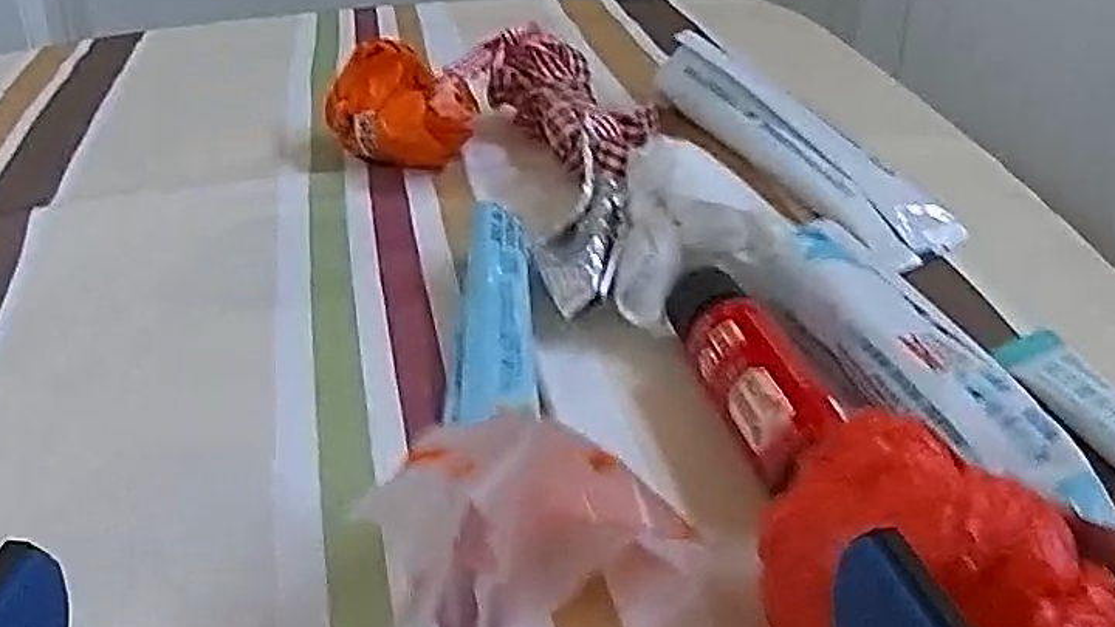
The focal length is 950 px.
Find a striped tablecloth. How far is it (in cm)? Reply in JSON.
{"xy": [64, 421], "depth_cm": 22.1}
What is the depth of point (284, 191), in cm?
31.8
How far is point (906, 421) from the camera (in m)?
0.151
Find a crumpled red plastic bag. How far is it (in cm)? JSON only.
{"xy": [974, 564], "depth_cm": 12.2}
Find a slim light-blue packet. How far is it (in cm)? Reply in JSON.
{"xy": [491, 313], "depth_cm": 23.4}
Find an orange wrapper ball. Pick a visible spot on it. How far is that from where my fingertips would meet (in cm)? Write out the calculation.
Where the fingertips would meet: pixel (446, 535), depth ≈ 13.1 cm
Orange wrapper ball: pixel (395, 107), depth ≈ 31.1 cm
Ahead = object depth − fingertip depth = 31.1 − 13.1 = 18.0 cm
Right of the fingertips ≈ -1.7 cm
Down from the fingertips ≈ -9.4 cm
Total distance = √(ahead² + right² + down²) = √(18.0² + (-1.7)² + (-9.4)²) = 20.4 cm
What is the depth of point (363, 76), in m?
0.317
